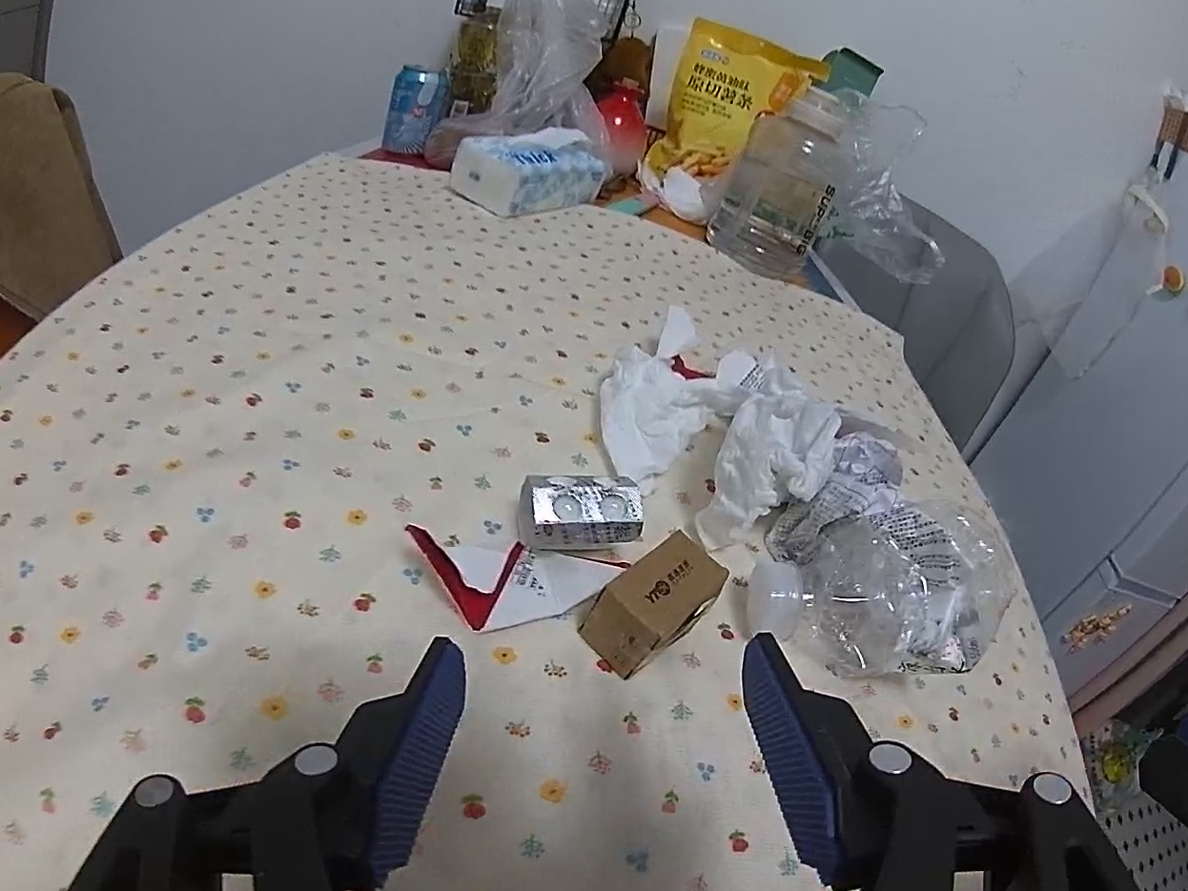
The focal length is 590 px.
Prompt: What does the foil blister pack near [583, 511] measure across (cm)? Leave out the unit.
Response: 2.9

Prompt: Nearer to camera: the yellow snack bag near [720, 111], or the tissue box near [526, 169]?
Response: tissue box

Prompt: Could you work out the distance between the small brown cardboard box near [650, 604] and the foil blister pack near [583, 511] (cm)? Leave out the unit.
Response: 4.6

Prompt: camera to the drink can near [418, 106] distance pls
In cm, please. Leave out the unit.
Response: 54.7

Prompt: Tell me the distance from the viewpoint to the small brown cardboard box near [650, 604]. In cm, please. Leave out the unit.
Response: 19.4

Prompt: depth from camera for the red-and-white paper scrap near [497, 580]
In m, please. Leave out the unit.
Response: 0.213

